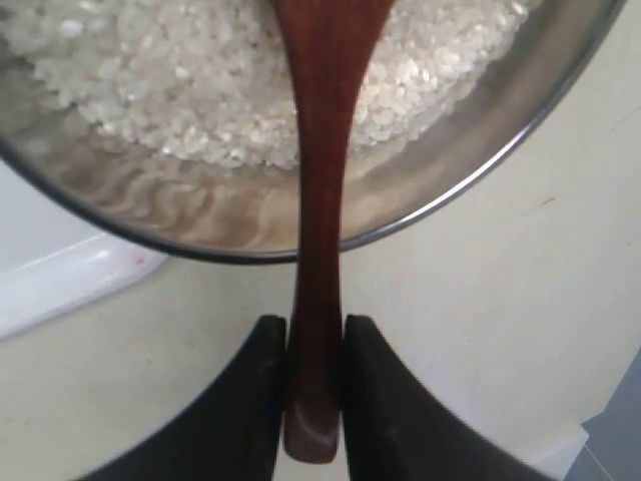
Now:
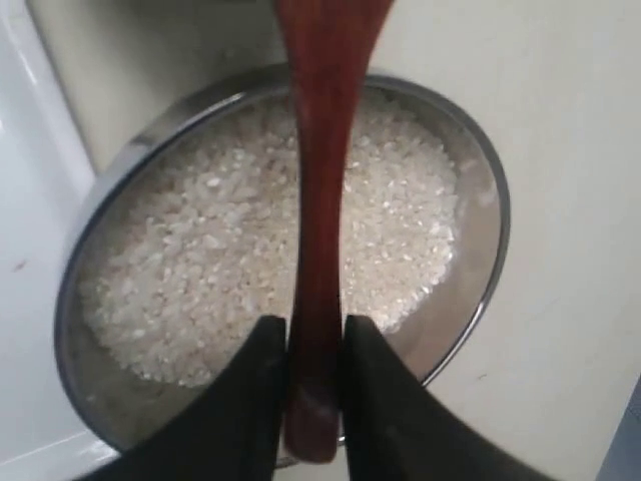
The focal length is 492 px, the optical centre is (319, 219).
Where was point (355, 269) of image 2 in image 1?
out of view
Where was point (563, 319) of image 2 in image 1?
out of view
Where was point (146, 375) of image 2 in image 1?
[108, 126]
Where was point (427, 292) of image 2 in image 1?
[519, 8]
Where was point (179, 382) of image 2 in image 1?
[163, 148]
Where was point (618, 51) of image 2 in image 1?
out of view
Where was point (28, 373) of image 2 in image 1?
out of view
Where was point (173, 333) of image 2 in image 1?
[132, 43]
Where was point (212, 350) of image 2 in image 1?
[203, 87]
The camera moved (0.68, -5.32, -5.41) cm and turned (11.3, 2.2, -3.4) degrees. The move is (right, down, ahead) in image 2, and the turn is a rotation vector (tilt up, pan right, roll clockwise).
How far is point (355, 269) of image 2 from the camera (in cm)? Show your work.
Match in image 1: out of view, so can't triangulate
Depth by eye ≈ 18.4 cm
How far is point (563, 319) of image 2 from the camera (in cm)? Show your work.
Match in image 1: out of view, so can't triangulate
Depth by eye ≈ 33.1 cm
